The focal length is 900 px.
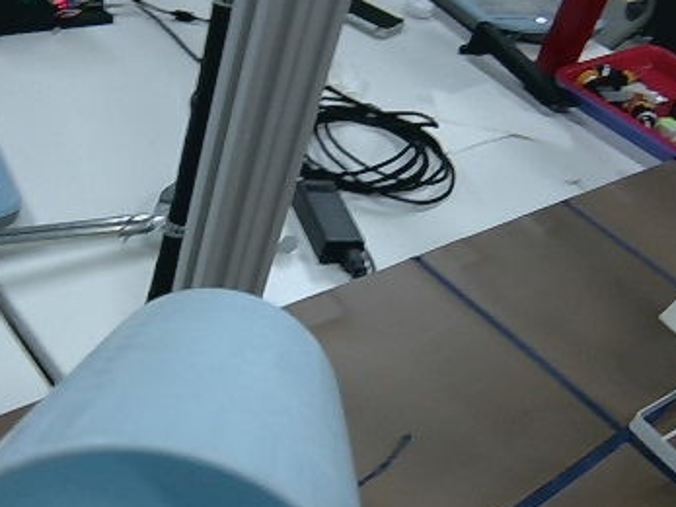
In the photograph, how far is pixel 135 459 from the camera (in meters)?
0.202

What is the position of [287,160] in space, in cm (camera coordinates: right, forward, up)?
(-3.2, 56.7, 5.8)

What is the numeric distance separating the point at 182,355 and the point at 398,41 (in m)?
1.283

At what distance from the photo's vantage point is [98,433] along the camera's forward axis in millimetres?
140

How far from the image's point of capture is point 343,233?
36.04 inches

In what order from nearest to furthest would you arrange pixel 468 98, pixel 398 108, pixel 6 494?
pixel 6 494, pixel 398 108, pixel 468 98

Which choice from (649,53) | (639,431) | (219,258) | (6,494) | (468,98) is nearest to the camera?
(6,494)

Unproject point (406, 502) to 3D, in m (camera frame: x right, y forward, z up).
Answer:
(0.046, 0.604, -0.166)

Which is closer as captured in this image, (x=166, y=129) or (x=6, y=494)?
(x=6, y=494)

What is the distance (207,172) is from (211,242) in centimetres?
4.6

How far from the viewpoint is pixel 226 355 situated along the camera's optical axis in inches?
6.87

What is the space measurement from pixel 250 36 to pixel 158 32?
2.550ft

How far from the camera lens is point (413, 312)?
2.514 feet

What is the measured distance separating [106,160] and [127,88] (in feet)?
0.533

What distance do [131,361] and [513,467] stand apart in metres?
0.533

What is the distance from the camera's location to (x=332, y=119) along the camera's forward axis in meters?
1.146

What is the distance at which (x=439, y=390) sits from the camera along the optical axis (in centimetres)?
69.8

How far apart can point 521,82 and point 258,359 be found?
1.274 m

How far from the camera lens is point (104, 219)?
2.748ft

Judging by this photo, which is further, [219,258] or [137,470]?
[219,258]

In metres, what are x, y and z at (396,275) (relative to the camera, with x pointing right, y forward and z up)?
(0.051, 0.799, -0.020)

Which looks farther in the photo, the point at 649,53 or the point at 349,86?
the point at 649,53

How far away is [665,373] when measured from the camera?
0.796m
